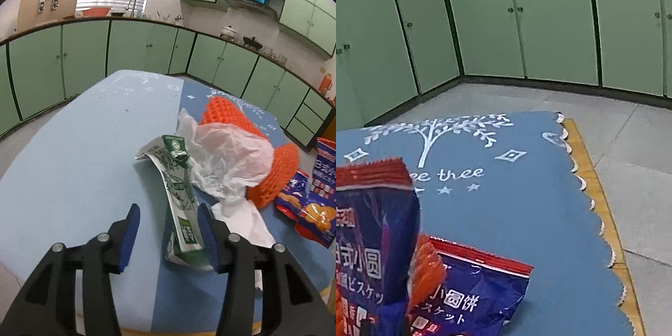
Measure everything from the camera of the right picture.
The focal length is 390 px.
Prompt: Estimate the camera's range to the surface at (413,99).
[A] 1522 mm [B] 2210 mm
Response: [B] 2210 mm

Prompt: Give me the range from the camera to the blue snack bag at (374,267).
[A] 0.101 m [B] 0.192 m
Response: [A] 0.101 m

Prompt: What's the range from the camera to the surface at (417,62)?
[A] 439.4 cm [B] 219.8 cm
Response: [B] 219.8 cm

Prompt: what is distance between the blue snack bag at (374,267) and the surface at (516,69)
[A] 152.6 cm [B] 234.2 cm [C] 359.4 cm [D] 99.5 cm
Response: [B] 234.2 cm

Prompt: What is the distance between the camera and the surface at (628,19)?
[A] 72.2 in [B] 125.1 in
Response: [A] 72.2 in

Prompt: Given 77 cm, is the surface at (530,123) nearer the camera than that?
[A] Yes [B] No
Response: [A] Yes

